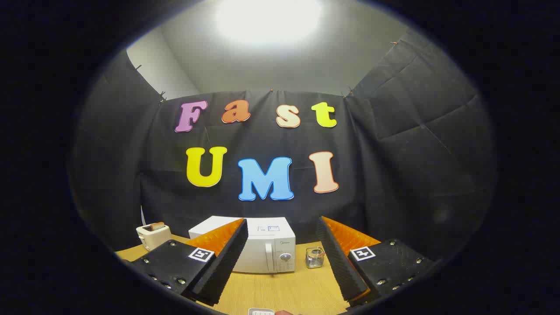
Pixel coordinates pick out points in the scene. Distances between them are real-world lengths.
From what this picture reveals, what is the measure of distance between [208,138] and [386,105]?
1164 mm

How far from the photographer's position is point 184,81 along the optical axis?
1.51m

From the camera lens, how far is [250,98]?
1.01 meters

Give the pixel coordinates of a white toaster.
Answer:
(152, 235)

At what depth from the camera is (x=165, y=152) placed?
78.6 centimetres

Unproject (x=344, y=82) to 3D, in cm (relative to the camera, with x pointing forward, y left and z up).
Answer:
(182.9, -99.7, 151.0)

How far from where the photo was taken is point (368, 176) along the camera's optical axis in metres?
0.74

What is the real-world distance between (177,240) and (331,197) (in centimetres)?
103.6

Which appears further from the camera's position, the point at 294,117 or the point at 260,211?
the point at 294,117

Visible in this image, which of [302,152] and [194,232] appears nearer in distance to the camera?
[194,232]

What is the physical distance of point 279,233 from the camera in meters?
0.44

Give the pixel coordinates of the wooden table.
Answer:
[280, 288]

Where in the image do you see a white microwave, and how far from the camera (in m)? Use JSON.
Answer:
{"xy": [262, 246], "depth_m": 0.396}

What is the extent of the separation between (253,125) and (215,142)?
295mm

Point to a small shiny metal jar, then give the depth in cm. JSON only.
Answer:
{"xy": [315, 257], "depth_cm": 44.5}

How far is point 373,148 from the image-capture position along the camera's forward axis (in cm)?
73.0

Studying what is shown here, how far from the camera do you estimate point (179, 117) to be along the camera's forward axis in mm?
875

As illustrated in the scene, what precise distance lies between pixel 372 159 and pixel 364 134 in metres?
0.22

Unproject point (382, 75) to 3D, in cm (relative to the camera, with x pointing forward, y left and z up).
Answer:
(55.8, -61.2, 62.3)

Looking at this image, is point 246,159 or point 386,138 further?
point 246,159

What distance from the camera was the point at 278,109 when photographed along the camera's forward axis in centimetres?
100.3
